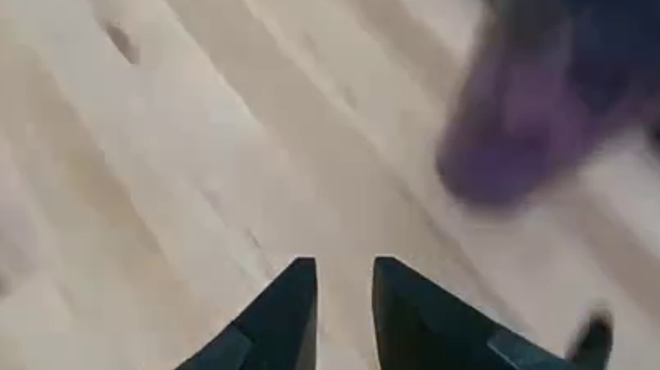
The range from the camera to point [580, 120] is 19.8 centimeters.
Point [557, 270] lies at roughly 29.5 centimeters from the camera.
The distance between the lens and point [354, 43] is 34.6 centimeters.
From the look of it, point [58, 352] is 25.4 centimeters from the camera.
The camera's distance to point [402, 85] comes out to 33.6 centimeters.
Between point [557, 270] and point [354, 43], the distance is 18.3 centimeters.
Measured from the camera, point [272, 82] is 32.9 centimeters away.
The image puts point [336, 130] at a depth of 31.9 centimeters.
